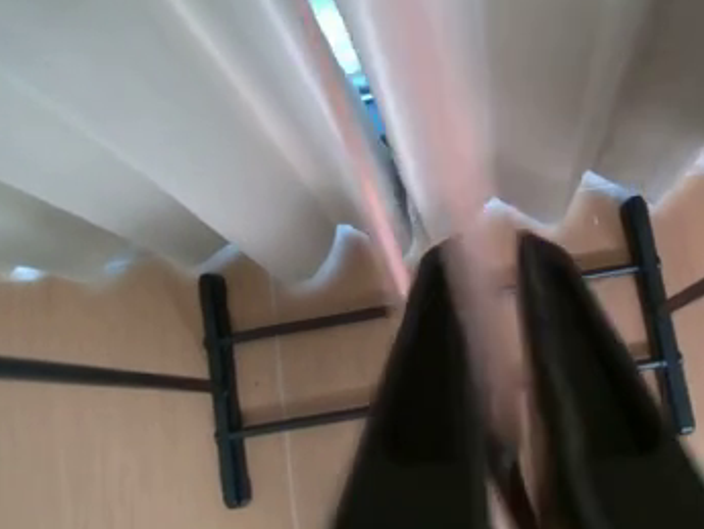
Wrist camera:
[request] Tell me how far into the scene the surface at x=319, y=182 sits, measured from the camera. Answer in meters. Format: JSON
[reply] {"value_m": 0.950}
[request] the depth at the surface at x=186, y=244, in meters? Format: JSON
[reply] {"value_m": 1.126}
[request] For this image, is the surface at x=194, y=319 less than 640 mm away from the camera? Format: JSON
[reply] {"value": false}
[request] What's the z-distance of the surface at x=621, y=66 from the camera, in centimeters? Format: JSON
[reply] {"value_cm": 66.3}
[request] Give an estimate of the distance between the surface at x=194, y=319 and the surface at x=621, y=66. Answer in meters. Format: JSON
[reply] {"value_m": 0.869}
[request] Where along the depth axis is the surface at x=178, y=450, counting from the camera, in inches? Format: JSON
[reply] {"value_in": 47.3}
